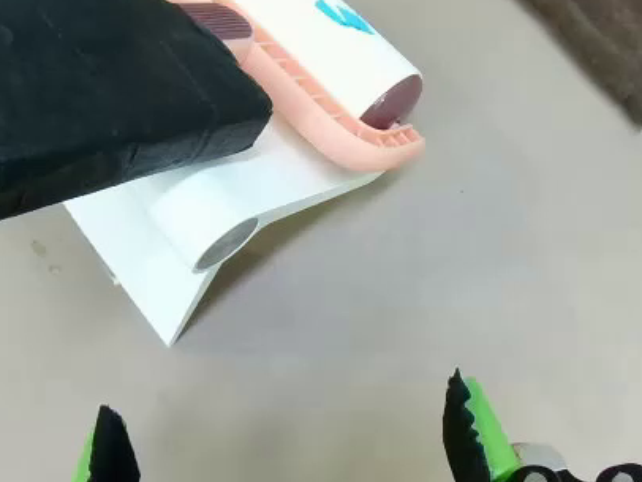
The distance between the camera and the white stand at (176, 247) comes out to 156 millimetres.
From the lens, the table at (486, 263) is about 238 millimetres away.
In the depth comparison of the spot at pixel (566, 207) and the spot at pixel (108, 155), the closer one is the spot at pixel (108, 155).
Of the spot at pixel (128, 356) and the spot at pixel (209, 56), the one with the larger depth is the spot at pixel (128, 356).
